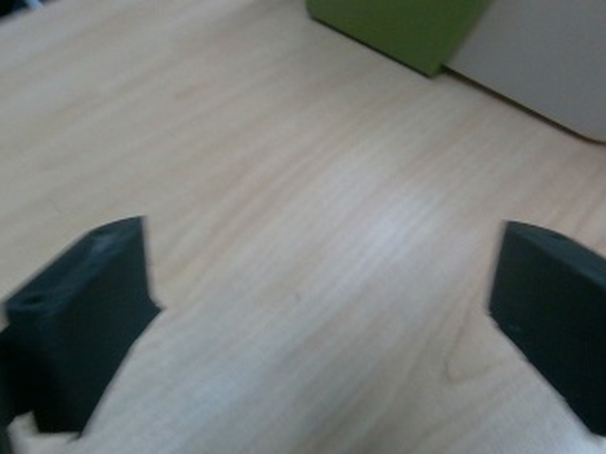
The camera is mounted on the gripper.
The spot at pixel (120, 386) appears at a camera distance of 15.0 cm.
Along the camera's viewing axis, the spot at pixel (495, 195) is 18.7 cm out.
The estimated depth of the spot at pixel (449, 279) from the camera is 16.5 cm.
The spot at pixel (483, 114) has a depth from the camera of 22.0 cm.
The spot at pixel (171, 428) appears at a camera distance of 14.0 cm.
